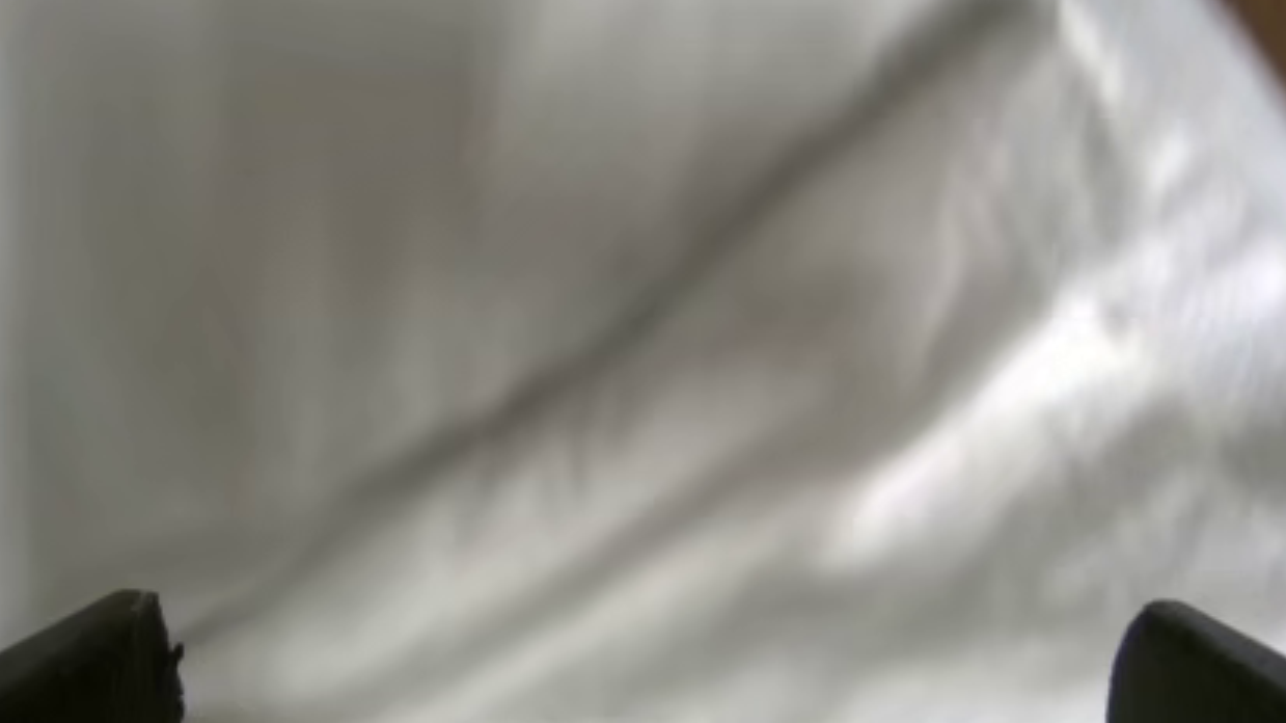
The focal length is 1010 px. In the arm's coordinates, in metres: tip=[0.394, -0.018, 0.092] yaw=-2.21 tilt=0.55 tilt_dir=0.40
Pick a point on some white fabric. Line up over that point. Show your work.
White fabric: pixel (602, 253)
Where the gripper would land: (909, 391)
Gap right in the picture ≈ -0.064 m
Gap up in the picture ≈ 0.021 m
Picture right, in the arm's axes = (cos(yaw), sin(yaw)) = (cos(-2.21), sin(-2.21)) = (-0.597, -0.803)
Picture up, in the arm's axes = (-sin(yaw), cos(yaw)) = (0.803, -0.597)
Move = gap right · picture right + gap up · picture up = -0.064 · (-0.597, -0.803) + 0.021 · (0.803, -0.597) = (0.055, 0.039) m
Target = tip + move = (0.394, -0.018) + (0.055, 0.039) = (0.449, 0.021) m
Length of the move = √(0.055² + 0.039²) = 0.067 m
Lined up before the move (within 0.02 m)? 0.067 ≥ 0.02, so no
